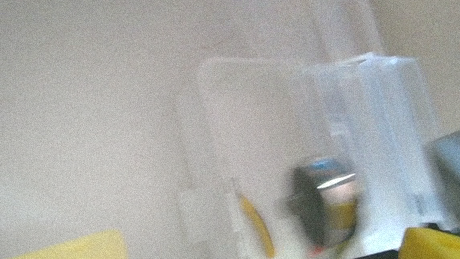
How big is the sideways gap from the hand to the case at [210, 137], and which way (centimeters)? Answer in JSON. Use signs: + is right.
{"right_cm": -4.2}
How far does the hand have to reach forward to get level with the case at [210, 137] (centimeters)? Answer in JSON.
{"answer_cm": 16.9}
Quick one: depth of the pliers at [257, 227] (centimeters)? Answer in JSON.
{"answer_cm": 34.5}
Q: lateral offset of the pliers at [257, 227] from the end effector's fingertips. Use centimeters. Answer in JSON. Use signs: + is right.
{"right_cm": -0.3}
